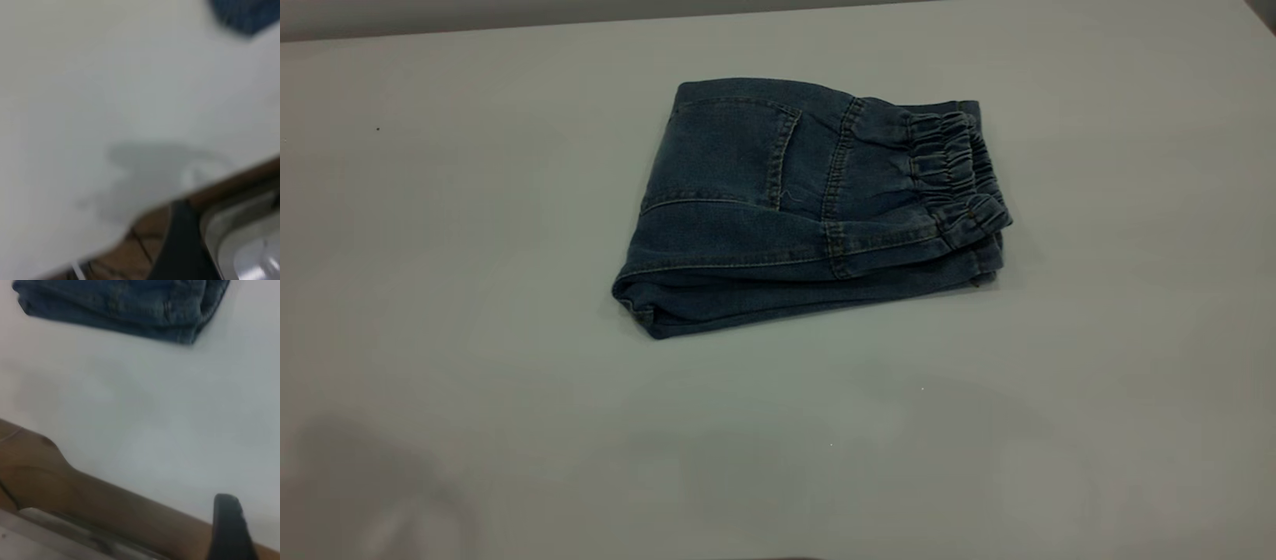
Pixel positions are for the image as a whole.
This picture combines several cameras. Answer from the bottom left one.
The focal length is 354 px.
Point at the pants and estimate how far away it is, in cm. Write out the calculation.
Position in the image: (129, 306)
Opposite edges: (24, 312), (214, 312)
Size in pixels = 214 - 24 = 190 px
Actual size ≈ 26.0 cm
Distance from the camera = focal length * actual size / size in pixels = 354 * 26.0 / 190 = 48.4 cm
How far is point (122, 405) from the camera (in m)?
0.459
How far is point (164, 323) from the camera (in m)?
0.456
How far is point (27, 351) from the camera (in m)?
0.484
